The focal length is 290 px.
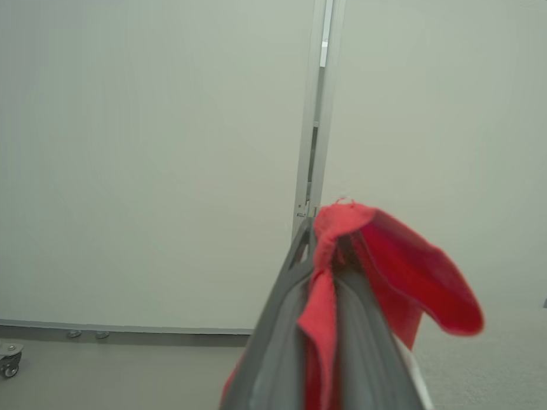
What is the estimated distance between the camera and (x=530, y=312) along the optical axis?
54.3cm

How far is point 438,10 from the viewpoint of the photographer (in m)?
0.787

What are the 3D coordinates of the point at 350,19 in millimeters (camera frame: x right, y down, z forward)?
(218, -537, 795)

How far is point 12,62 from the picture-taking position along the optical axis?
803 millimetres

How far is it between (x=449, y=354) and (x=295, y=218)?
54.5 centimetres

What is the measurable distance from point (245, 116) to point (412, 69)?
52.3cm

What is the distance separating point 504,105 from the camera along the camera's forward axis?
32.71 inches

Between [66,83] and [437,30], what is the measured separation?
1.058 metres

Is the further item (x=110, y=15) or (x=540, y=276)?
(x=540, y=276)

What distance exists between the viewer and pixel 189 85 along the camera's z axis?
82.3 cm

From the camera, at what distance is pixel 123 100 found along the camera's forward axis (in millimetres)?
827

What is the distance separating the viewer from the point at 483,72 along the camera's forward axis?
81.5 centimetres

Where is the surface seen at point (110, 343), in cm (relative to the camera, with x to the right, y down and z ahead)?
(-51.9, 44.3, 98.3)

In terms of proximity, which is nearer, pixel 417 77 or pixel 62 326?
pixel 417 77

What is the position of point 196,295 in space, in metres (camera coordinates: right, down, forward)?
(-0.234, 0.279, 0.931)

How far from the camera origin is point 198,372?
86.6cm

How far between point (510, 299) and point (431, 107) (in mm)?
753

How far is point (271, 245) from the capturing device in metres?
0.906

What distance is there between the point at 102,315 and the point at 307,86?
924 millimetres

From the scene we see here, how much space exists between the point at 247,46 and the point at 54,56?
50.5 cm
